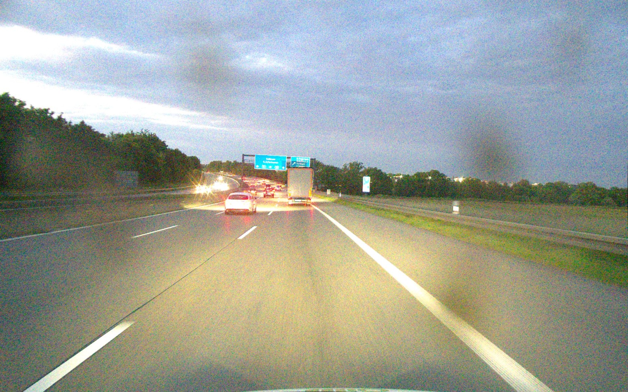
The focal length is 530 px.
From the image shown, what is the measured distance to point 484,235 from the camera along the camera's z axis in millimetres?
16833

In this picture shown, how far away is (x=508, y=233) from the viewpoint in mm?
17599

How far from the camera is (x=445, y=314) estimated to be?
264 inches

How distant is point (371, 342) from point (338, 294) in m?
2.57

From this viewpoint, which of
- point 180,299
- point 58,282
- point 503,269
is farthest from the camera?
point 503,269

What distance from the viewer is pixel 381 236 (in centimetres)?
1855

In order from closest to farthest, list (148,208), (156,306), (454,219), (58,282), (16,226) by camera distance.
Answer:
(156,306), (58,282), (16,226), (454,219), (148,208)

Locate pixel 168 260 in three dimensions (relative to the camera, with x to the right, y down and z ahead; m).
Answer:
(-3.38, 1.44, 11.88)

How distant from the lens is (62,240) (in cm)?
1636

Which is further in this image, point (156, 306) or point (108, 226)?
point (108, 226)

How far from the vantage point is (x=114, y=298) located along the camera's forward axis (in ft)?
24.9

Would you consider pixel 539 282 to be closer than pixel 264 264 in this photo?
Yes

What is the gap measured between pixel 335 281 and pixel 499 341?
4.06 metres

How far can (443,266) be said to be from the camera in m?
11.2

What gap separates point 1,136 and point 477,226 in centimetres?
6078

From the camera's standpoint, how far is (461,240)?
1764 cm

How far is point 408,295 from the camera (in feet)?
26.1

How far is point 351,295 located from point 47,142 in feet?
269

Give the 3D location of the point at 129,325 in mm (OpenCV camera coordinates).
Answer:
(-2193, 1467, 6112)

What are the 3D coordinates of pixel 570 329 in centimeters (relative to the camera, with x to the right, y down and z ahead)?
(289, 150, 608)

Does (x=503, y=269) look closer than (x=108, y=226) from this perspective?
Yes

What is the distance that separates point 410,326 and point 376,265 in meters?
5.11

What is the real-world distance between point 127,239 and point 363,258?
834 centimetres
